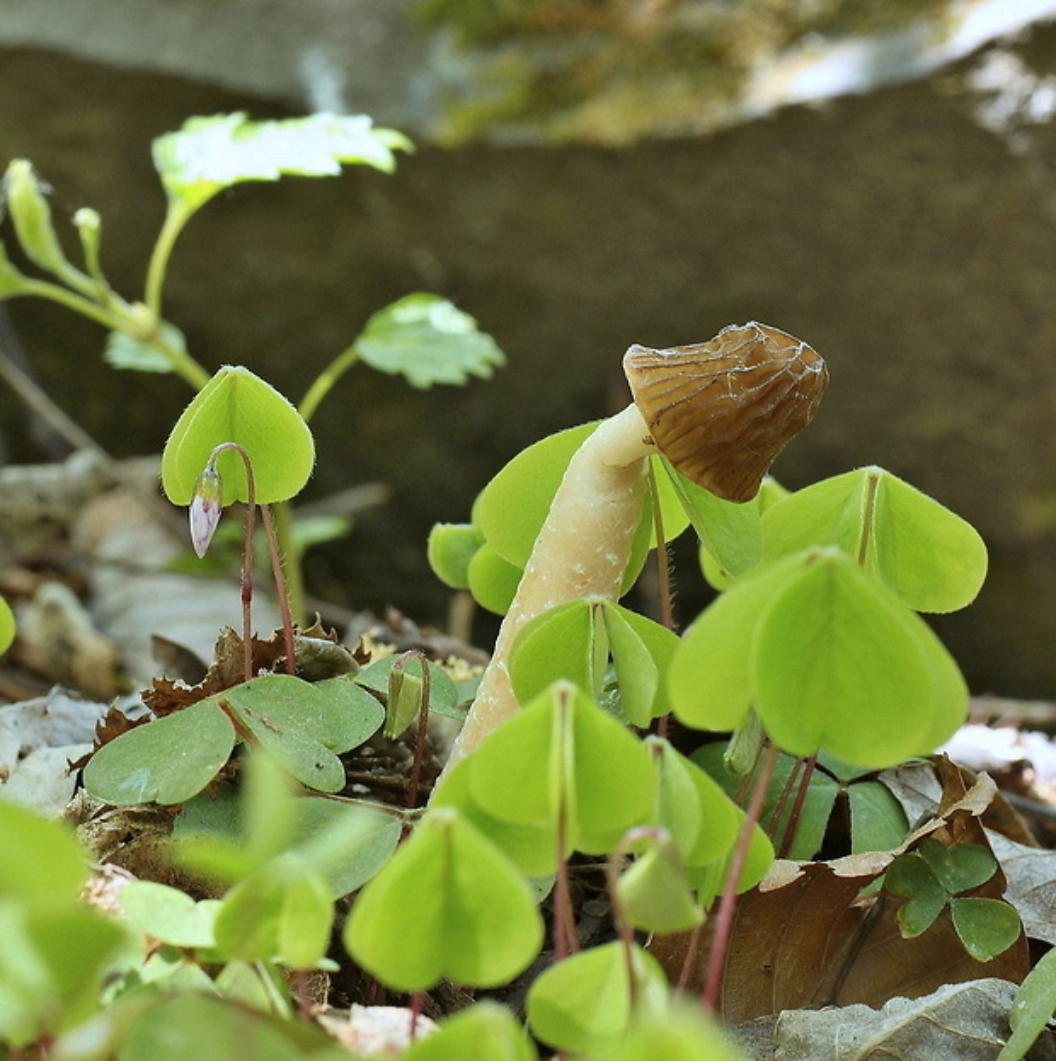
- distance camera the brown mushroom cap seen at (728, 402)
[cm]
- 21.3 centimetres.
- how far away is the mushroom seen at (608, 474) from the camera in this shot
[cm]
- 22.6 centimetres.
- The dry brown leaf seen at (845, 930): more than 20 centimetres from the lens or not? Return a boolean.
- True
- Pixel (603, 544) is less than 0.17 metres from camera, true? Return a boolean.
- False
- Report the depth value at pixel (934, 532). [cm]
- 22.9 centimetres.
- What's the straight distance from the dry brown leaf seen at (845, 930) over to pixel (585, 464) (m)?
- 0.072 metres.
